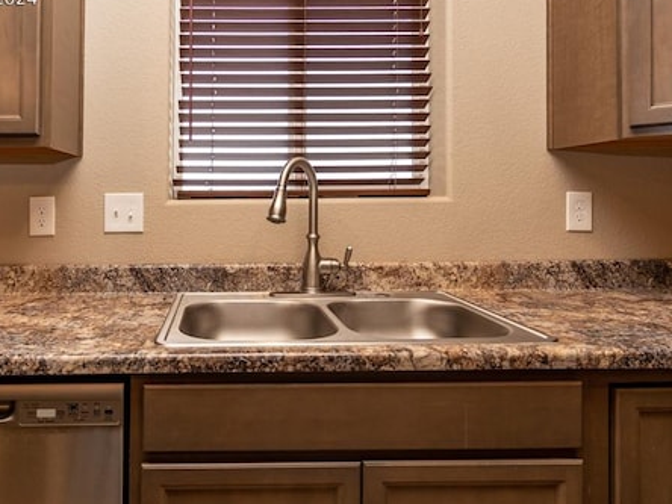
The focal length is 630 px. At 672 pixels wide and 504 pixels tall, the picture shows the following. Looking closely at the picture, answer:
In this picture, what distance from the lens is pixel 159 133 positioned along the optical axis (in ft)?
5.79

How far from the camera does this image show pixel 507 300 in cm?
162

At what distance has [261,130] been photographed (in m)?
1.87

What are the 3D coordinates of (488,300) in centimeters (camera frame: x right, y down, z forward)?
(39, 13, 161)

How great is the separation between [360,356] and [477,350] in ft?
0.65

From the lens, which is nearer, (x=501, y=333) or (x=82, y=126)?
(x=501, y=333)

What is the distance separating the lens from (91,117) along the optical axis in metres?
1.75

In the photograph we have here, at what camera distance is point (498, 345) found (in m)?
1.08

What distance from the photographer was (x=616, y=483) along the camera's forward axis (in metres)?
1.07

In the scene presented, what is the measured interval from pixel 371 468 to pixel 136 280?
963 mm

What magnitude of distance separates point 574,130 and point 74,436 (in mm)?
1404

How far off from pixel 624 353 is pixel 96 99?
4.81 ft

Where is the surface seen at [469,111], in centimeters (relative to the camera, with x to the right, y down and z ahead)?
(38, -40, 182)

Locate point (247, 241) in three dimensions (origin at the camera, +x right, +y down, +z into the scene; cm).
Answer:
(-25, -3, 178)

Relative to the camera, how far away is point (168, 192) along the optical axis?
1776 millimetres

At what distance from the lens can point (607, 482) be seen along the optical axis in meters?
1.08

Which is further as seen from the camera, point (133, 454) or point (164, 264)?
point (164, 264)

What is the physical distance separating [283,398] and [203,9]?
4.25 ft

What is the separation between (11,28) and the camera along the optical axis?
1.44 m

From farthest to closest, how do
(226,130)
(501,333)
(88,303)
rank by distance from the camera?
(226,130) > (88,303) > (501,333)

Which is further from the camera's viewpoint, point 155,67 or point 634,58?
point 155,67

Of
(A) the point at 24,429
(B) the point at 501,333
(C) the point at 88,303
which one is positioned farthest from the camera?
(C) the point at 88,303

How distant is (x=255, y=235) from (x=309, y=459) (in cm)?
86
